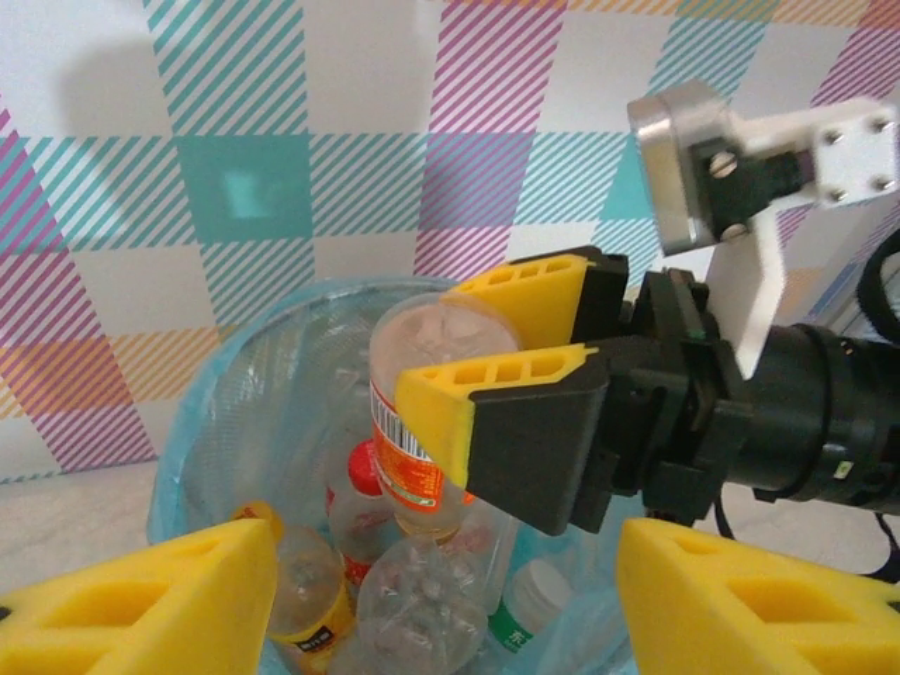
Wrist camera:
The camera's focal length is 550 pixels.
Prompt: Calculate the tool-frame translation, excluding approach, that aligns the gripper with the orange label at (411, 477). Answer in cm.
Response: Left by 1.3 cm / down by 7.3 cm

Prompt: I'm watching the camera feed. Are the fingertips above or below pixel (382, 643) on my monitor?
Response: Above

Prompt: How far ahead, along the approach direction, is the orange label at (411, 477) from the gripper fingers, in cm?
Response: 10.5 cm

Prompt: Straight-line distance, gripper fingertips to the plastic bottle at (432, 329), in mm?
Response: 116 mm

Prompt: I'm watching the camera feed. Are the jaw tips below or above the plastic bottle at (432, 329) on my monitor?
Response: Below

